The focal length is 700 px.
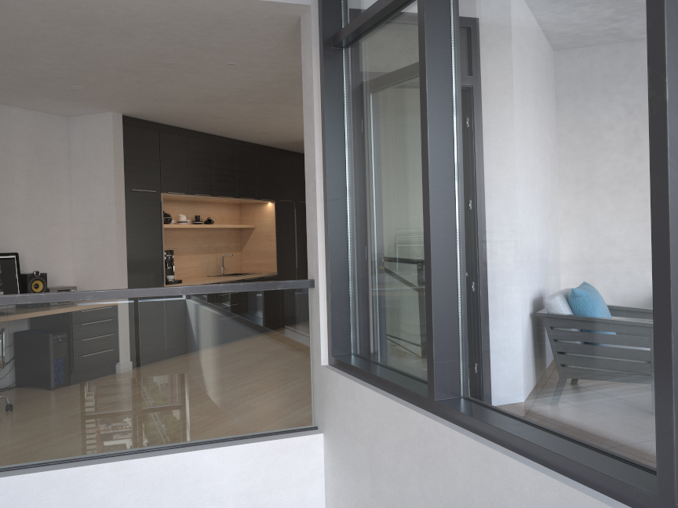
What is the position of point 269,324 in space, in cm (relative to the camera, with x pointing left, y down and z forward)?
(41, 41, 407)

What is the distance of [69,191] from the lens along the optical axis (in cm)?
740

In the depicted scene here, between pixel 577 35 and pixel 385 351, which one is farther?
pixel 385 351

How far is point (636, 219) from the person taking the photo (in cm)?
198

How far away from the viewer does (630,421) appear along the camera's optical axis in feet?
6.68

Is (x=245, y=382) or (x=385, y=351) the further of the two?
(x=245, y=382)

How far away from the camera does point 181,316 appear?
12.8 feet

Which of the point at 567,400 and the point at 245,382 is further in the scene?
the point at 245,382

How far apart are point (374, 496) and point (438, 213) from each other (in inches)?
57.8

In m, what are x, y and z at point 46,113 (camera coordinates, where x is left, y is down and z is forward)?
(3.00, -1.44, 7.13)

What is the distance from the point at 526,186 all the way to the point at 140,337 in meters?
2.32

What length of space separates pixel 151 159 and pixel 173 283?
145 centimetres

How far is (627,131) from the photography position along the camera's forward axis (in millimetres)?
2004

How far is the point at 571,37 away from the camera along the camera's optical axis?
2210 millimetres

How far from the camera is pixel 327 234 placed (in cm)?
403

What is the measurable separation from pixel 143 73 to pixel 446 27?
3380 millimetres

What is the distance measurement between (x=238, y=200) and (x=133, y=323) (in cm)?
571

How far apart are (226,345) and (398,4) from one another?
2.06m

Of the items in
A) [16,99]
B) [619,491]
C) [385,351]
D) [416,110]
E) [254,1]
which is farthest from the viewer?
[16,99]

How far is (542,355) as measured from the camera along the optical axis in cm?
241

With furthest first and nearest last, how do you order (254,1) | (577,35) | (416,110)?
1. (254,1)
2. (416,110)
3. (577,35)

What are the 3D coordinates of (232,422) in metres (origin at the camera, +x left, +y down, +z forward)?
(0.61, 0.97, 4.00)

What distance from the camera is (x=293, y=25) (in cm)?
440
